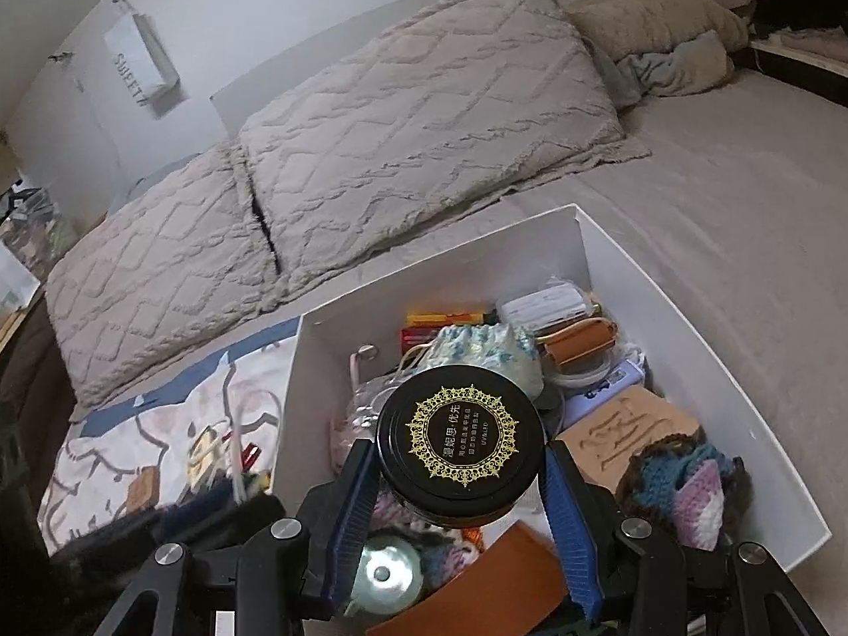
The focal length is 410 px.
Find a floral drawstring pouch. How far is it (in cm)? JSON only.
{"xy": [491, 347], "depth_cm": 26.8}
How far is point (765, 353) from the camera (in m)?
0.28
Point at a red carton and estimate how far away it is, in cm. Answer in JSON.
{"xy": [416, 338], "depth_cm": 32.8}
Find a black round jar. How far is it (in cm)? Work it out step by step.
Location: (461, 444)
Edge pixels: (397, 388), (520, 497)
Span in pixels = sqrt((520 - 397)^2 + (497 - 388)^2) = 164 px
Actual span ≈ 4.7 cm
Distance = focal length * actual span / span in pixels = 410 * 4.7 / 164 = 11.8 cm
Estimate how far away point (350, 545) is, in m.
0.08
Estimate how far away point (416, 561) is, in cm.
21.2
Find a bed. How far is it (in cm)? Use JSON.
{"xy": [790, 234], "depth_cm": 35.0}
